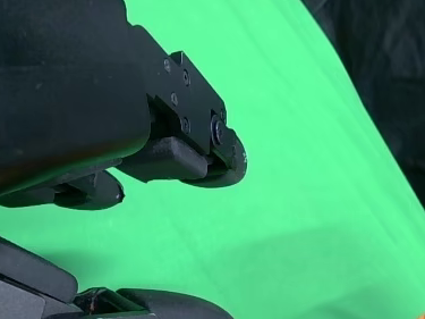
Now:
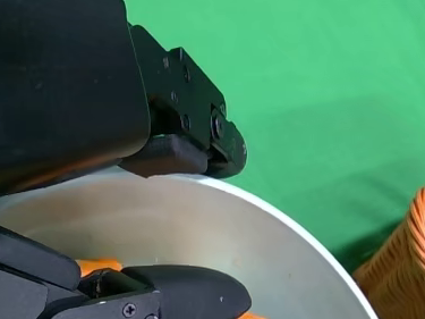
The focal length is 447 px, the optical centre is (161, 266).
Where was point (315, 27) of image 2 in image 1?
[278, 162]
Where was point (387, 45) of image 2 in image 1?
[344, 178]
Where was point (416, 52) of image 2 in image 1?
[372, 184]
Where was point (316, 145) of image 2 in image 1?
[282, 277]
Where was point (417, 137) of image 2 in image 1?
[379, 266]
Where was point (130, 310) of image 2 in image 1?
moved
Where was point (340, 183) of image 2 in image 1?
[307, 315]
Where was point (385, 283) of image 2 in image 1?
out of view
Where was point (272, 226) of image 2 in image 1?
out of view
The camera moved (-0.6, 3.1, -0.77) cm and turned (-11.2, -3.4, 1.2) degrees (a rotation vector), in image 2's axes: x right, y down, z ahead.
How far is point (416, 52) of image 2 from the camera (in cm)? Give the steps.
Match in image 1: (372, 184)
Lens distortion: too large to triangulate
Depth ≈ 40.7 cm
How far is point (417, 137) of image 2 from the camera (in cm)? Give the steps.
Match in image 1: (379, 266)
Lens distortion: too large to triangulate
Depth ≈ 37.3 cm
